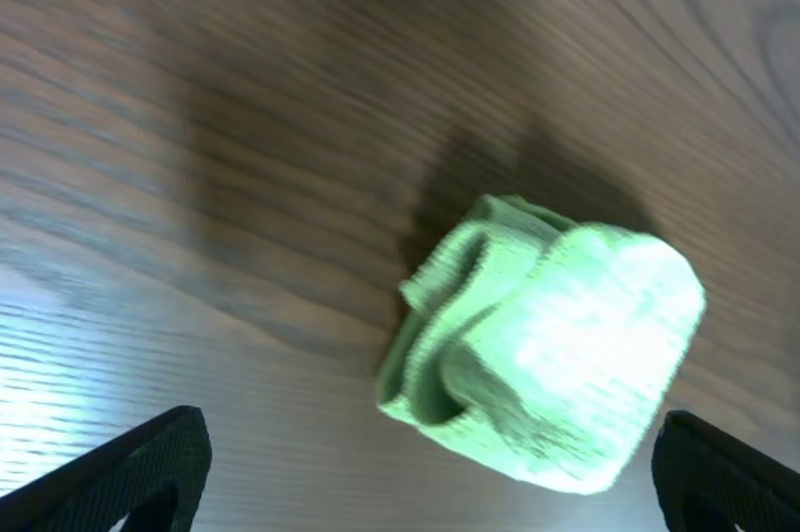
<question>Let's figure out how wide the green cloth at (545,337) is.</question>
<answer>~10.1 centimetres</answer>
